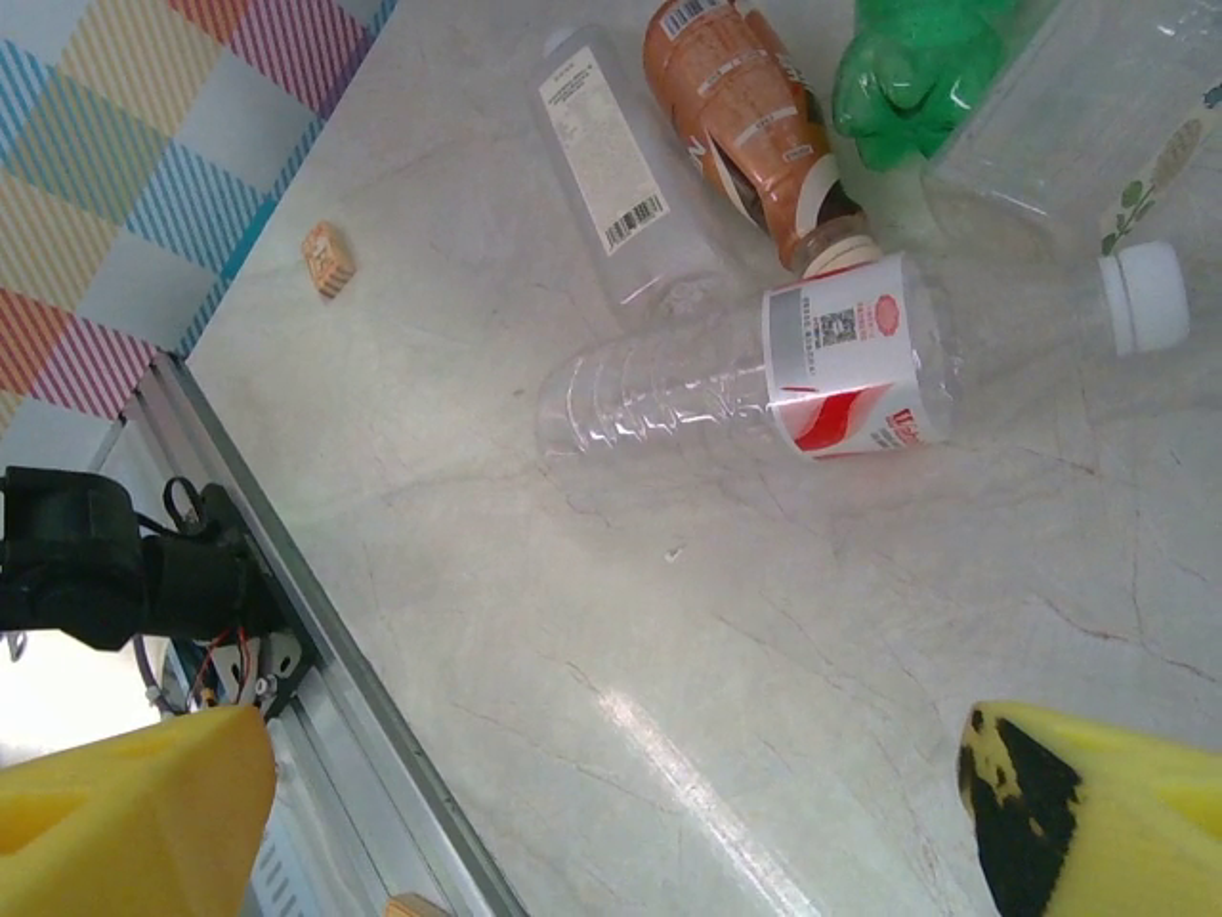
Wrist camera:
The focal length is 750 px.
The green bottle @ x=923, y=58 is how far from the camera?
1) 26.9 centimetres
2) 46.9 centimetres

1)

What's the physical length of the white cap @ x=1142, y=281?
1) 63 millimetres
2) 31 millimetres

2)

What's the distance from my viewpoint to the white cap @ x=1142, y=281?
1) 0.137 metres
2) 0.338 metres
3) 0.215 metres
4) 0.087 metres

3)

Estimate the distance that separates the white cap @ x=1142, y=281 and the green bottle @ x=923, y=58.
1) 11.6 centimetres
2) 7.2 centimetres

1)

